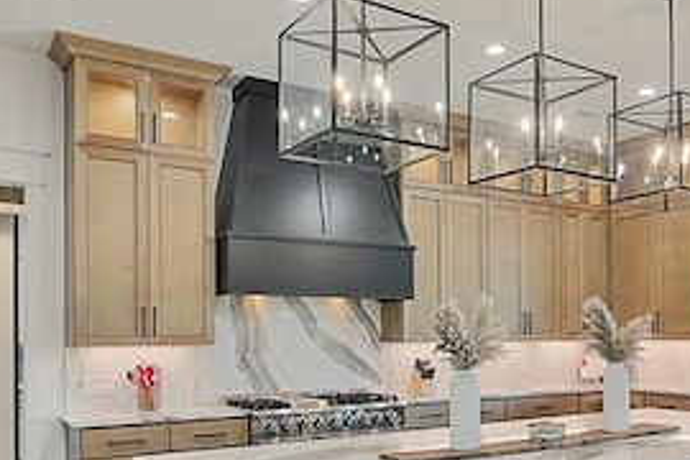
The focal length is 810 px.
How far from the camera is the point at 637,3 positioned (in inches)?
174

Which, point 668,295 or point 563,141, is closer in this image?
point 563,141

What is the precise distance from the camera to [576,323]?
7.22m

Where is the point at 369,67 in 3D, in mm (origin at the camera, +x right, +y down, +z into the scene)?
(108, -587, 3121)

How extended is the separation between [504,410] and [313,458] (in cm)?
344

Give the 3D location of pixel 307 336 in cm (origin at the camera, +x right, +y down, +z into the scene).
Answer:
(-26, 82, 628)

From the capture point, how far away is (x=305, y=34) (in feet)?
10.3

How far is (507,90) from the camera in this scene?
3605mm

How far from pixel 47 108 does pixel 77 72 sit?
391 millimetres

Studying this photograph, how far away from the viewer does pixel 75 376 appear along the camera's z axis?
5539mm

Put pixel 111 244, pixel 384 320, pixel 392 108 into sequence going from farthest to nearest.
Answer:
pixel 384 320, pixel 111 244, pixel 392 108

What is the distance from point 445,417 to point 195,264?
213cm

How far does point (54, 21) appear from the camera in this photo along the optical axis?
16.8ft

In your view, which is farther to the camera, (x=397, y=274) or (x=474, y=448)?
(x=397, y=274)

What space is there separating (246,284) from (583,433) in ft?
8.74

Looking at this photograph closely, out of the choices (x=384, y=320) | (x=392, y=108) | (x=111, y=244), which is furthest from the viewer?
(x=384, y=320)

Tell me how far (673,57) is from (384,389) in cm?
329

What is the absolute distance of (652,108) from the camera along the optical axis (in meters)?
3.86

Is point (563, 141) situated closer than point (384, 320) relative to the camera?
Yes

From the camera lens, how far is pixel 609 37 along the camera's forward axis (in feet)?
16.1

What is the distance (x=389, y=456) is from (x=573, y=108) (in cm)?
177

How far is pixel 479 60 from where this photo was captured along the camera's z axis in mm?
5489

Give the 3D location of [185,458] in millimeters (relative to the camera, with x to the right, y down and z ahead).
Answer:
(-642, 945, 3376)
